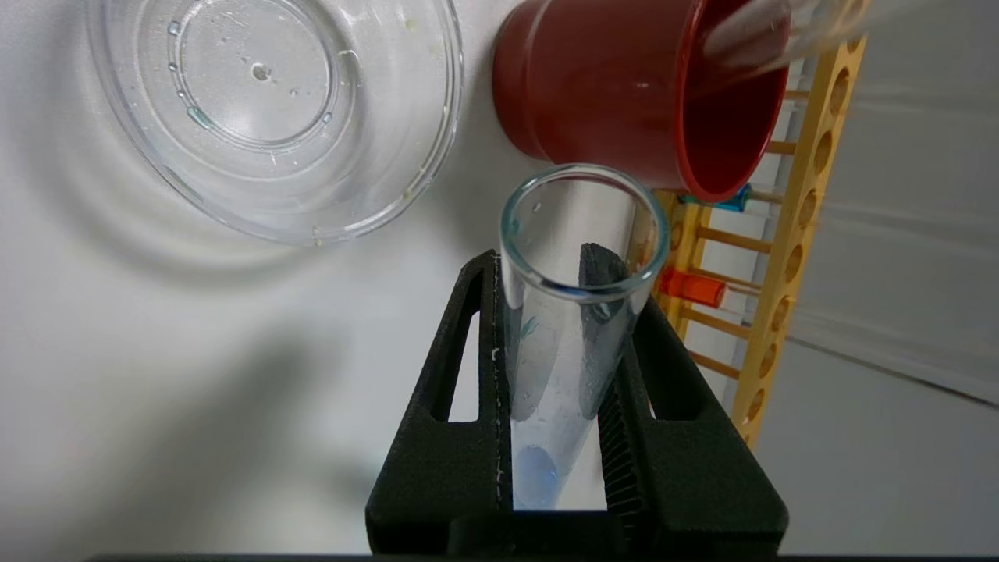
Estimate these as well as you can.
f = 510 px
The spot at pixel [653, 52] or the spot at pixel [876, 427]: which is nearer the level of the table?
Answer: spot at pixel [653, 52]
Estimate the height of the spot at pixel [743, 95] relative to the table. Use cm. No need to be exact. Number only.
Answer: 8
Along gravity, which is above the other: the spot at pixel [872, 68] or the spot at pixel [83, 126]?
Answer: spot at pixel [872, 68]
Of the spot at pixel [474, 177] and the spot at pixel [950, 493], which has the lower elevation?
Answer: spot at pixel [474, 177]
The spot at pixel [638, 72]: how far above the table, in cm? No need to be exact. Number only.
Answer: 7
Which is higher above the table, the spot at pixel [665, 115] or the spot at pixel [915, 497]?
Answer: spot at pixel [915, 497]
